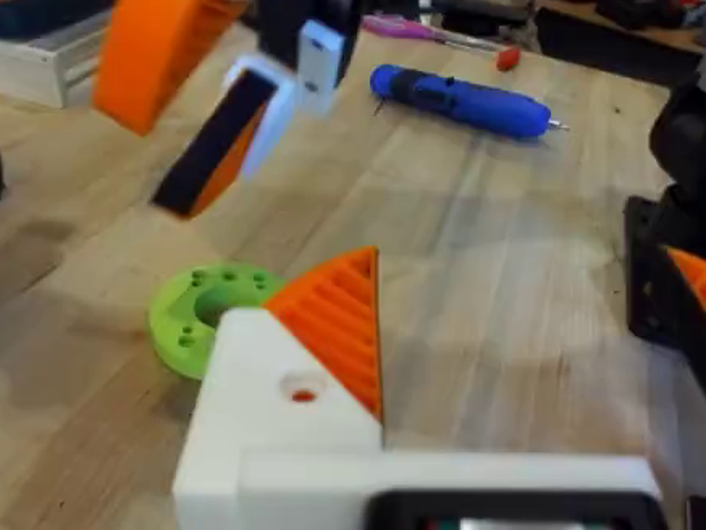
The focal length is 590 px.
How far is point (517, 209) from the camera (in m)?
0.542
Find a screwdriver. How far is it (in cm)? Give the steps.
Location: (506, 112)
Opposite edges: (370, 79), (566, 128)
Apparent span = sqrt((566 - 370)**2 + (128 - 79)**2) = 202 px
Physical span ~ 23.9 cm
Depth = focal length * physical span / apparent span = 590 * 23.9 / 202 = 69.8 cm
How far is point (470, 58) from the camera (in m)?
0.849
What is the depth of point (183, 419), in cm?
31.6
